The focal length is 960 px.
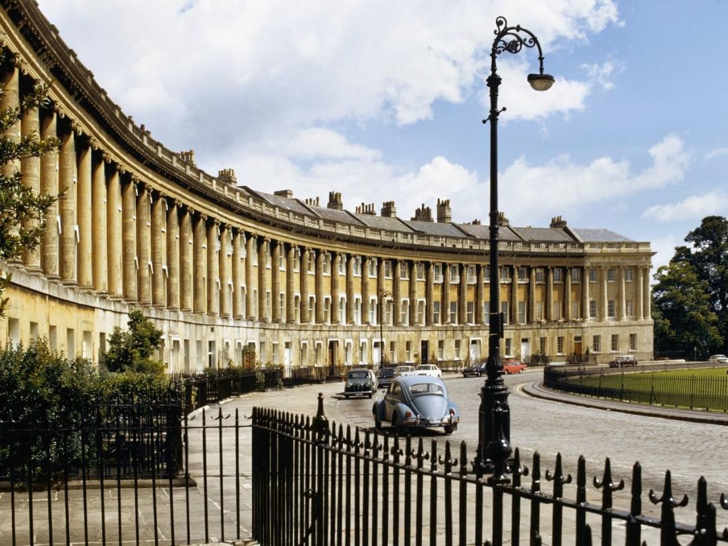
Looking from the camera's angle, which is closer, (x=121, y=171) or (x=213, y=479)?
(x=213, y=479)

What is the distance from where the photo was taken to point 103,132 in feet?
154

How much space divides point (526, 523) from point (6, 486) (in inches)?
314

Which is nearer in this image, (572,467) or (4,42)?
(572,467)

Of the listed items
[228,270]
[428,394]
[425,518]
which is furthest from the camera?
[228,270]

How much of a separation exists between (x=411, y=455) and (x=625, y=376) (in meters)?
61.3

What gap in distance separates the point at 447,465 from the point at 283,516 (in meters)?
3.76

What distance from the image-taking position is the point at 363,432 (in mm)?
27313

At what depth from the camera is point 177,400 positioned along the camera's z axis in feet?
55.7

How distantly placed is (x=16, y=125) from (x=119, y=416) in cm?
1977

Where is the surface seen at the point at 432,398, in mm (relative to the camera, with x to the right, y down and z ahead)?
(1895, 3489, 26572)

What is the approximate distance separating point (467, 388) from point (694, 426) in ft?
96.2

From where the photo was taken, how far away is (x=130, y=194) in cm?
5250

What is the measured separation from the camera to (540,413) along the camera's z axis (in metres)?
36.1

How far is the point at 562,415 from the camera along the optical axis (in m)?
35.2

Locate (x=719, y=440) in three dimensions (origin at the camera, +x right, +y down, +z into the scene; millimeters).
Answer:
(9415, 4433, 25405)

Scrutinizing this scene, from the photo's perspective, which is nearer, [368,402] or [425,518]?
[425,518]

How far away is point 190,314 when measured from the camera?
61790 mm

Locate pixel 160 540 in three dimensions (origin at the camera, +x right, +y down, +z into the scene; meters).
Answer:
(-2.40, 3.15, 11.25)

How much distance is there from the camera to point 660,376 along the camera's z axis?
206 ft

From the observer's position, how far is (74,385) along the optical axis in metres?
16.2

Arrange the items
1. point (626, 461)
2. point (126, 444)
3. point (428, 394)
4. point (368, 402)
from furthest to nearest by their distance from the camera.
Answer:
point (368, 402) → point (428, 394) → point (626, 461) → point (126, 444)

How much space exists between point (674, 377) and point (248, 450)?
43.6 metres
